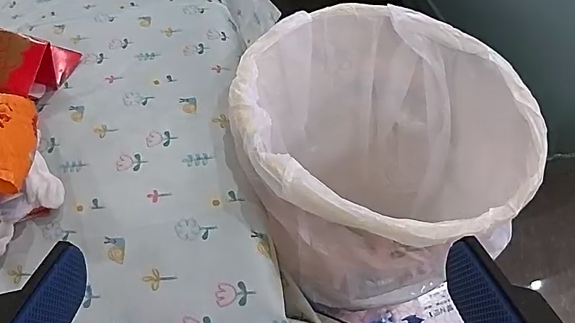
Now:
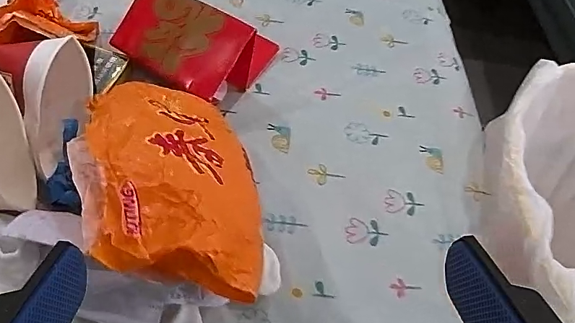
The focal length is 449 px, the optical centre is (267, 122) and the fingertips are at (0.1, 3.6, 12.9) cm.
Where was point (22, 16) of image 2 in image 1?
out of view
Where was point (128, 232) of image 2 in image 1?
out of view
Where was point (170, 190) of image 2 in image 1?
out of view
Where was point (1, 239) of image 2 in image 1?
out of view
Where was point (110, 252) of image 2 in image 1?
out of view
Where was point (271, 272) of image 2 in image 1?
[56, 192]
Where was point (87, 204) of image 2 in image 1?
out of view
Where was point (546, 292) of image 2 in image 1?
[264, 176]
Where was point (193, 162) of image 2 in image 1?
out of view
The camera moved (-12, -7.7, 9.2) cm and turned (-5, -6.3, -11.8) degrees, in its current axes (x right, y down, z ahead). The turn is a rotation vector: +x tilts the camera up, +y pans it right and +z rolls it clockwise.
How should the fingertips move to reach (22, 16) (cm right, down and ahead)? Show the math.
In image 1: out of view, so can't triangulate
Depth ≈ 24.2 cm
Right of the camera ≈ -15.2 cm
Down from the camera ≈ -6.6 cm
From the fingertips = (right, down, depth) − fingertips = (-15.2, -6.6, 24.2) − (0.1, 3.6, 12.9) = (-15.3, -10.2, 11.3) cm
Between the fingers? no
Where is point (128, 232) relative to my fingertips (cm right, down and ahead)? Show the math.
In image 1: out of view, so can't triangulate
Depth ≈ 15.0 cm
Right of the camera ≈ -4.9 cm
Down from the camera ≈ 3.9 cm
From the fingertips = (right, down, depth) − fingertips = (-4.9, 3.9, 15.0) − (0.1, 3.6, 12.9) = (-5.0, 0.3, 2.1) cm
Between the fingers? no
